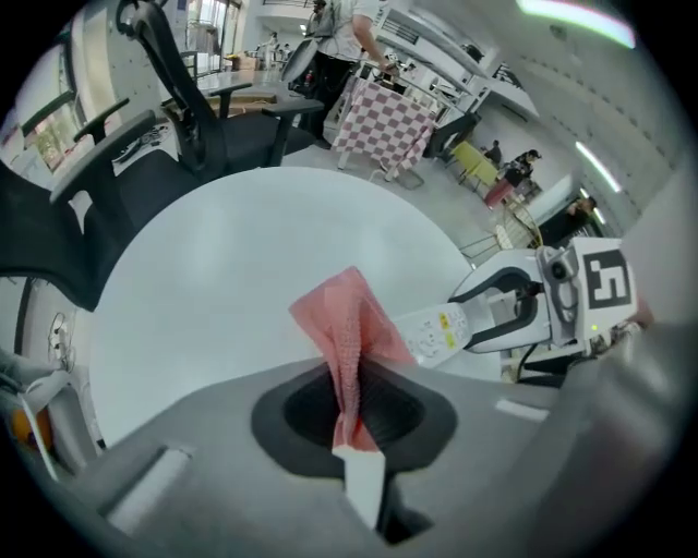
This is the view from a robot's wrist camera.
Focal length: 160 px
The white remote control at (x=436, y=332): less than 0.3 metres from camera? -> Yes.
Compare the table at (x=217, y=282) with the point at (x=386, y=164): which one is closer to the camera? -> The table at (x=217, y=282).
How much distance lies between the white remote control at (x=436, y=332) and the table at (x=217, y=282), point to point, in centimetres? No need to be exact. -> 21 centimetres.
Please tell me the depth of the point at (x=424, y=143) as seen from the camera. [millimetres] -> 1147 millimetres.
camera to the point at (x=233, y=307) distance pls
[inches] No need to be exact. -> 5 inches.
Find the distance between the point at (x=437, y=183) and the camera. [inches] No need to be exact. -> 79 inches.
